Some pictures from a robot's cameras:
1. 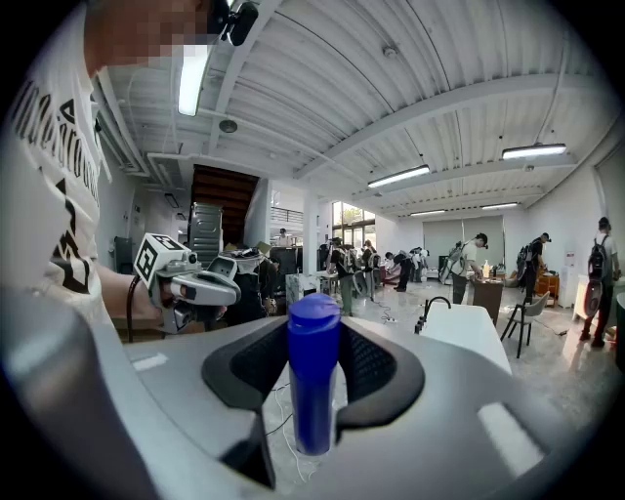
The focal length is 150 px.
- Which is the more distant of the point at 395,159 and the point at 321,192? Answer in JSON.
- {"value": "point at 321,192"}
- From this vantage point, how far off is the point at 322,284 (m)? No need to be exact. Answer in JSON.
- {"value_m": 3.1}
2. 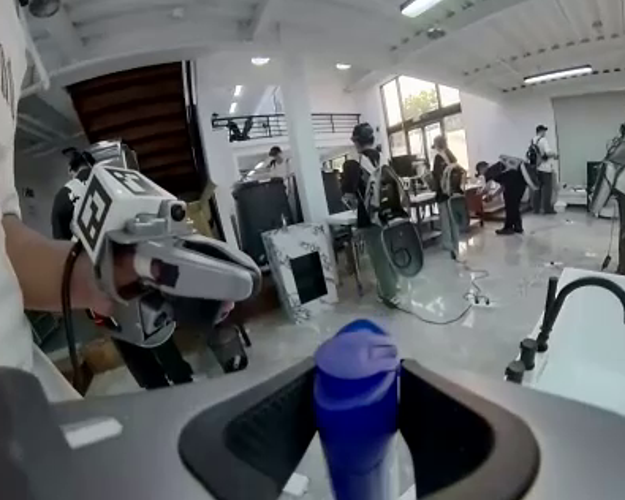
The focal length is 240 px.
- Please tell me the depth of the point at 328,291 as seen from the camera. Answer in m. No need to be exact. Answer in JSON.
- {"value_m": 2.2}
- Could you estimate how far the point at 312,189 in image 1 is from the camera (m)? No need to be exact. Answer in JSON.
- {"value_m": 3.2}
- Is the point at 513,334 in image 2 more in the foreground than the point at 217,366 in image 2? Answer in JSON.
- {"value": true}
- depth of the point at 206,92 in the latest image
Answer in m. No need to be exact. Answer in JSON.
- {"value_m": 2.1}
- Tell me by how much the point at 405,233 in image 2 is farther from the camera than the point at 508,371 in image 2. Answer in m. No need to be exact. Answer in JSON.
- {"value_m": 1.4}
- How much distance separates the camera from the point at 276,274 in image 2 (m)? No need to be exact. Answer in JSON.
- {"value_m": 2.3}
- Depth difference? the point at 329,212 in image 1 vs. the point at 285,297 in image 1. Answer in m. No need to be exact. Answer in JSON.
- {"value_m": 2.7}
